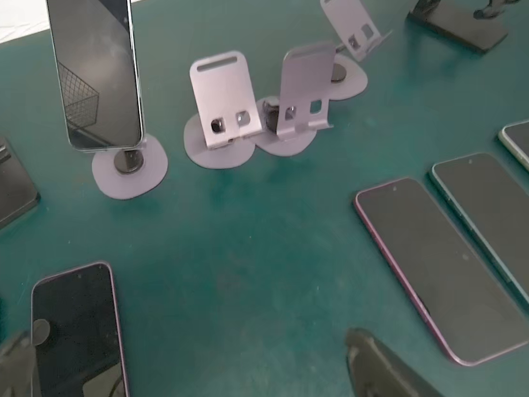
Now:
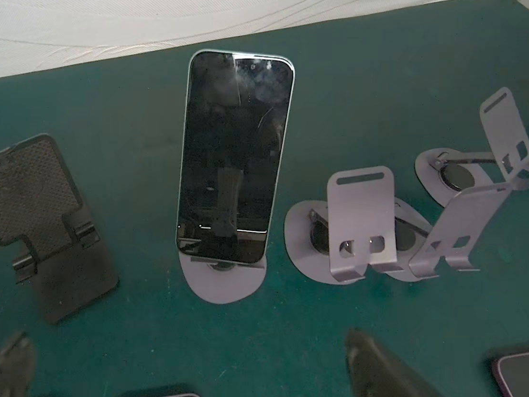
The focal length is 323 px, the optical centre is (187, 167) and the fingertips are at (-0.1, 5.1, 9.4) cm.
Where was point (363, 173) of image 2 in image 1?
[219, 59]
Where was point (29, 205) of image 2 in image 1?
out of view
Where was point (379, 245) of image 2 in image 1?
[245, 119]
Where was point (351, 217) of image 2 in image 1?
[215, 98]
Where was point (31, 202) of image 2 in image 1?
out of view
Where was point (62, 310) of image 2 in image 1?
out of view
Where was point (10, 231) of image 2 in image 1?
out of view
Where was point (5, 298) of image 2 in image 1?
out of view
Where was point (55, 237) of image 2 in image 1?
out of view
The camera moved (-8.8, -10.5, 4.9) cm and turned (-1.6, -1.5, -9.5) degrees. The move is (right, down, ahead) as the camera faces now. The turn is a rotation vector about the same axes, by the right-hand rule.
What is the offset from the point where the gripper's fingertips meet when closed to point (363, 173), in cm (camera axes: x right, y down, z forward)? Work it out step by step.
Same point in image 1: (219, 59)
Lens distortion: small
Corrected for the turn = (219, 59) rotated by (1.6, 1.5, 9.5) degrees = (246, 56)
Shift in x = 246 - 363 = -117 px
Pixels from centre = 246 - 187 = 59 px
Depth = (focal length × move right - pixels from centre × move ahead) / shift = (323 × (-8.8) - 59 × 4.9) / (-117) = (-2842.4 - 289.1) / (-117) = -3131.5 / (-117) = 26.8 cm
Right of the camera = (x - centre x) × depth / focal length = (363 - 187) × 26.8 / 323 = 14.6 cm
Down from the camera = (y - centre y) × depth / focal length = (173 - 167) × 26.8 / 323 = 0.5 cm
Offset = (right, down, depth) - fingertips = (14.6, 0.5, 26.8) - (-0.1, 5.1, 9.4) = (14.7, -4.6, 17.4) cm
Between the fingers? no
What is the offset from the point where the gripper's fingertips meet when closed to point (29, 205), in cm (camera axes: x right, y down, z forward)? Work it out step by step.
Same point in image 1: out of view, so can't triangulate
Depth ≈ 24.6 cm
Right of the camera ≈ -12.1 cm
Down from the camera ≈ 2.7 cm
Offset = (right, down, depth) - fingertips = (-12.1, 2.7, 24.6) - (-0.1, 5.1, 9.4) = (-12.0, -2.4, 15.2) cm
Between the fingers? no
